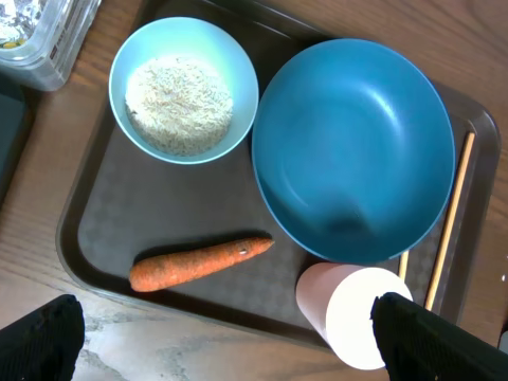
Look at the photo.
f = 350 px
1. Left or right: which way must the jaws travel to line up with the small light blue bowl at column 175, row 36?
Left.
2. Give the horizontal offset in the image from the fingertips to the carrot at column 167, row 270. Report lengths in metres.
Left by 0.048 metres.
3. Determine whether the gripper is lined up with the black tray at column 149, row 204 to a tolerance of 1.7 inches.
No.
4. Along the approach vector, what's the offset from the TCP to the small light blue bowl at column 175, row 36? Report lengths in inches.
9.7 inches.
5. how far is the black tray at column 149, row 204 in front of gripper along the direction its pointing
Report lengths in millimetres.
202 millimetres.
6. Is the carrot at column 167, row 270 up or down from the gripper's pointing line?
Down.
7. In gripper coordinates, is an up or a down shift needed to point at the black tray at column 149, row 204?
Down.
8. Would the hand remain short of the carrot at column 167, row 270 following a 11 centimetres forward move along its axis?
Yes.
